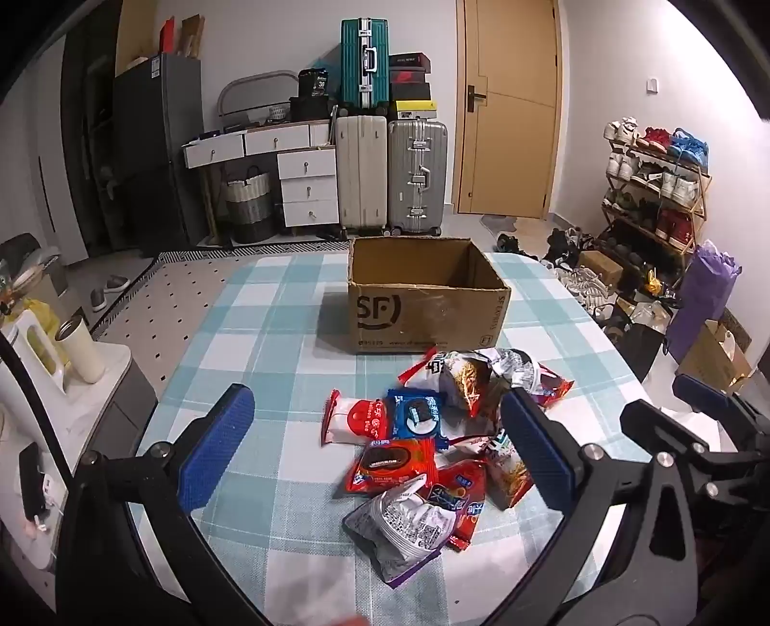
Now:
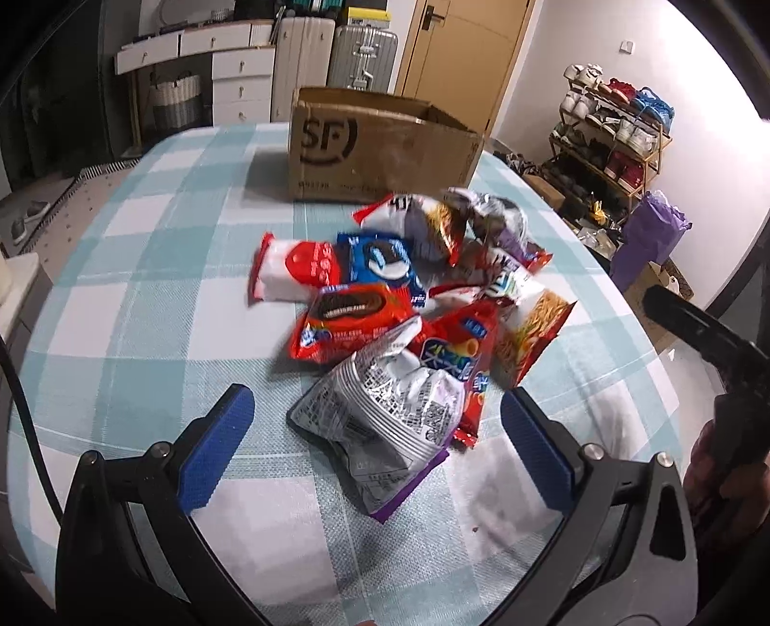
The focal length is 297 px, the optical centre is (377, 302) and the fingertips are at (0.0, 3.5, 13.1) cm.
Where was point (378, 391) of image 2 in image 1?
[391, 518]
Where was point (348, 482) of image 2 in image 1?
[376, 563]
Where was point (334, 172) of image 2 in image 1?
[386, 333]
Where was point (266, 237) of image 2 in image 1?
[334, 394]
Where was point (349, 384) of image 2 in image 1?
[376, 513]
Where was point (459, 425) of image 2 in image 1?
[453, 536]
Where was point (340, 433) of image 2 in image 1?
[372, 536]
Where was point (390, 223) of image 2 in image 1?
[427, 383]
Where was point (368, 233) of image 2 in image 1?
[411, 391]
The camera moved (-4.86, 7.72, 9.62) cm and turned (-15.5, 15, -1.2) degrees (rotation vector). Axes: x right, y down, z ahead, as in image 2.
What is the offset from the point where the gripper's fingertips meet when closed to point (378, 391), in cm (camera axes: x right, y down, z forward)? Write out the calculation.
Same point in image 1: (391, 518)
Lens distortion: too large to triangulate
Estimated depth ≈ 14.1 cm
Right of the camera = (x − centre x) × depth ÷ focal length = (378 − 377) × 14.1 ÷ 297 = 0.0 cm
Down from the camera = (y − centre y) × depth ÷ focal length = (391 − 302) × 14.1 ÷ 297 = 4.2 cm
Offset = (right, down, depth) − fingertips = (0.0, 4.2, 14.1) − (0.0, 3.5, 13.1) = (0.0, 0.7, 1.0) cm
Between the fingers? maybe
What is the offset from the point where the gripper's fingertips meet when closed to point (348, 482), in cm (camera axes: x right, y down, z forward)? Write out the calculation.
Same point in image 1: (376, 563)
Lens distortion: too large to triangulate
Estimated depth ≈ 15.8 cm
Right of the camera ≈ -1.8 cm
Down from the camera ≈ 11.1 cm
Offset = (right, down, depth) − fingertips = (-1.8, 11.1, 15.8) − (0.0, 3.5, 13.1) = (-1.8, 7.6, 2.7) cm
Between the fingers? no
